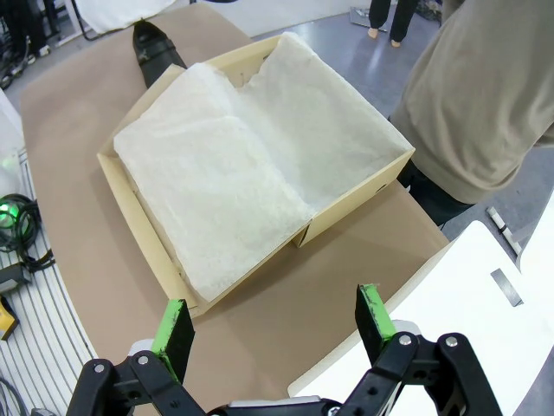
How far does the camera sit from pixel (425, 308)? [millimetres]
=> Roughly 322 mm.
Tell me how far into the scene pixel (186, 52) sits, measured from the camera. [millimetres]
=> Maybe 663 mm.
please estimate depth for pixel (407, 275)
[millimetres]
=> About 477 mm.
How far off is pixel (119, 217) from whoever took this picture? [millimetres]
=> It's roughly 484 mm from the lens.
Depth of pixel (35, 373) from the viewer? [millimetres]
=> Its depth is about 463 mm.
